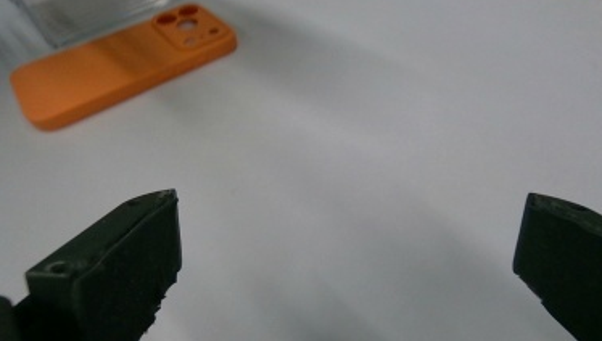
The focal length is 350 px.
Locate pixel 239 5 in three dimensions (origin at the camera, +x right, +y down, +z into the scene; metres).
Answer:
(-0.057, -0.153, 0.328)

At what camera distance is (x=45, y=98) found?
0.238 metres

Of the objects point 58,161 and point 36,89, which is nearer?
point 58,161

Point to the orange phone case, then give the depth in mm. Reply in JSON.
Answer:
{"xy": [123, 61], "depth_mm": 260}

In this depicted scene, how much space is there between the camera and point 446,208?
179 millimetres

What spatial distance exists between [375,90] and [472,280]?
138mm

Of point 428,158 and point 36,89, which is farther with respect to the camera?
point 36,89

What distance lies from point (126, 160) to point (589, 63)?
1.059ft

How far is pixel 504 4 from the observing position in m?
0.302

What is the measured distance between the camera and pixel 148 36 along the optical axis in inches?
11.00

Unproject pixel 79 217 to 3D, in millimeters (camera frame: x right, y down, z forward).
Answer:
(-120, 26, 192)

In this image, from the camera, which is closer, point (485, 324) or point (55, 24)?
point (485, 324)

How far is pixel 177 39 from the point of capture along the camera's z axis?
0.271m

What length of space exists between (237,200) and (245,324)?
2.59 inches

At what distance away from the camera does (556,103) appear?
220 millimetres

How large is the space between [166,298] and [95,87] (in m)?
0.162

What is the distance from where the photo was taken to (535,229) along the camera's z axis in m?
0.079

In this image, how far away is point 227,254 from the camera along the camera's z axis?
0.565 feet
